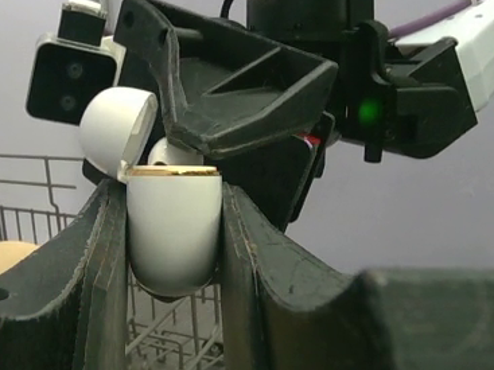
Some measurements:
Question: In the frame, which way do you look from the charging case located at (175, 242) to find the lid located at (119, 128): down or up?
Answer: up

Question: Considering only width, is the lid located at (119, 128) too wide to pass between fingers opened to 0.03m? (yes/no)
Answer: no

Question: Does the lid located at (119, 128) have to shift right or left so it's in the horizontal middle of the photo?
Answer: right

